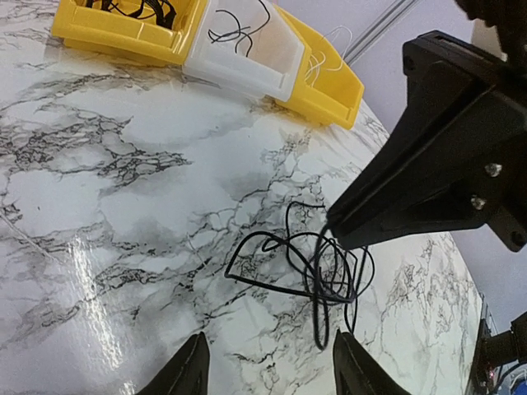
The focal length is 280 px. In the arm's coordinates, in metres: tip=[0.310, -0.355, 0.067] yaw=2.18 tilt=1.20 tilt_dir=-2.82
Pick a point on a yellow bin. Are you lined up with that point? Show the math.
Yellow bin: at (90, 29)
Going straight down, the gripper lands at: (207, 358)
Error right in the image: about -0.152 m
Error up in the image: about 0.186 m
Image right, in the arm's axes = (cos(yaw), sin(yaw)) = (cos(2.18), sin(2.18)) = (-0.572, 0.820)
Image up, in the arm's axes = (-sin(yaw), cos(yaw)) = (-0.820, -0.572)
Move = error right * image right + error up * image up = -0.152 * (-0.572, 0.820) + 0.186 * (-0.820, -0.572) = (-0.066, -0.231) m
New position = tip + move = (0.310, -0.355) + (-0.066, -0.231) = (0.244, -0.586) m
Length of the move = sqrt((-0.066)^2 + (-0.231)^2) = 0.240 m
Lined up (within 0.02 m)? 0.240 >= 0.02, so no
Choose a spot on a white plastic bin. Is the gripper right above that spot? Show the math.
White plastic bin: at (264, 69)
Going straight down, the gripper lands at: (207, 358)
Error right in the image: about 0.004 m
Error up in the image: about 0.251 m
Image right, in the arm's axes = (cos(yaw), sin(yaw)) = (cos(2.18), sin(2.18)) = (-0.572, 0.820)
Image up, in the arm's axes = (-sin(yaw), cos(yaw)) = (-0.820, -0.572)
Move = error right * image right + error up * image up = 0.004 * (-0.572, 0.820) + 0.251 * (-0.820, -0.572) = (-0.208, -0.140) m
New position = tip + move = (0.310, -0.355) + (-0.208, -0.140) = (0.102, -0.495) m
Length of the move = sqrt((-0.208)^2 + (-0.140)^2) = 0.251 m
Lined up (within 0.02 m)? 0.251 >= 0.02, so no
